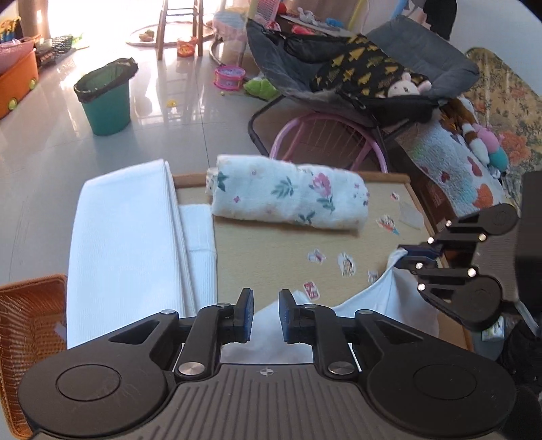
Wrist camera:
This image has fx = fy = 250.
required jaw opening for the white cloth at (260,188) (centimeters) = 6.4
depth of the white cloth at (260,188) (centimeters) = 25.3
